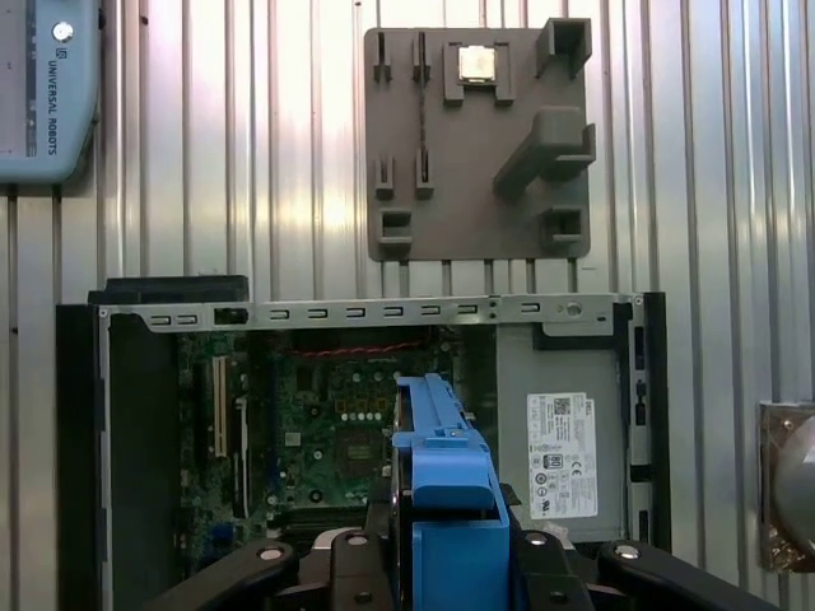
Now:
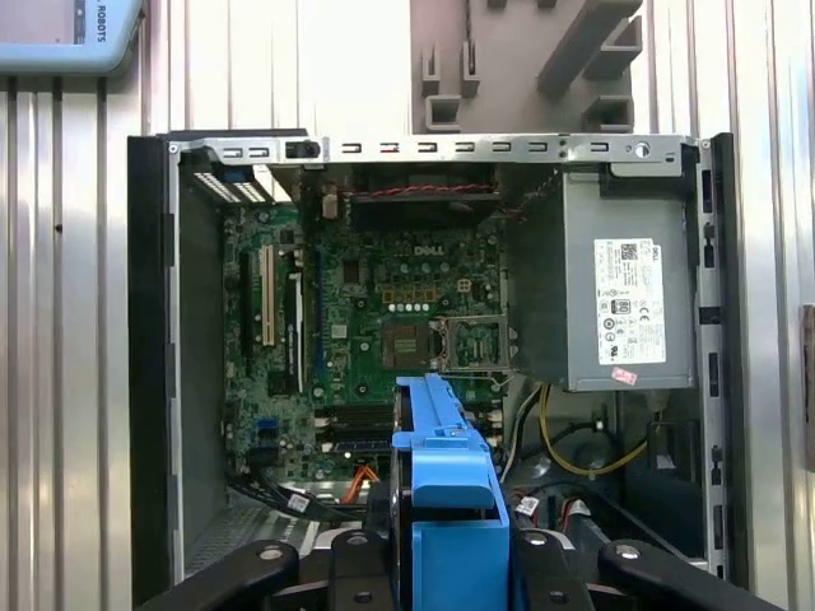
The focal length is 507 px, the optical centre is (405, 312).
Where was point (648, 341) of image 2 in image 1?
[580, 495]
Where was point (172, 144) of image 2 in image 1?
[102, 308]
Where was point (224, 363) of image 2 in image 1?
[179, 471]
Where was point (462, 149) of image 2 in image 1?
[391, 314]
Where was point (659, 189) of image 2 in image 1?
[593, 343]
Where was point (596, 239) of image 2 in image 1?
[529, 394]
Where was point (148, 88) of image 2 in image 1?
[103, 190]
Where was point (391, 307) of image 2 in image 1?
[344, 416]
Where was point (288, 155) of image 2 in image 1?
[216, 322]
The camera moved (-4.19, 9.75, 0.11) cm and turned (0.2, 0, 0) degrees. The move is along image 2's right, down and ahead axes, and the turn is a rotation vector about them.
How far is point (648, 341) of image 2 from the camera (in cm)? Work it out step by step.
Match in image 1: (580, 495)
Lens distortion: small
With the camera's turn undone = (580, 495) rotated by (-0.2, 0, 0) degrees = (580, 497)
Disparity in y = 497 - 341 = 156 px
Pixels from centre = 497 - 312 = 185 px
Depth = (focal length · move down - pixels from centre · move ahead) / disparity = (507 · 9.75 - 185 · 0.11) / 156 = (4943.25 - 20.35) / 156 = 4922.9 / 156 = 31.6 cm
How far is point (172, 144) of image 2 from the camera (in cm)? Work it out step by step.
Match in image 1: (102, 308)
Lens distortion: small
With the camera's turn undone = (102, 308) rotated by (-0.2, 0, 0) degrees = (102, 310)
Disparity in y = 310 - 144 = 166 px
Pixels from centre = 310 - 312 = -2 px
Depth = (focal length · move down - pixels from centre · move ahead) / disparity = (507 · 9.75 - (-2) · 0.11) / 166 = (4943.25 - (-0.22)) / 166 = 4943.47 / 166 = 29.8 cm
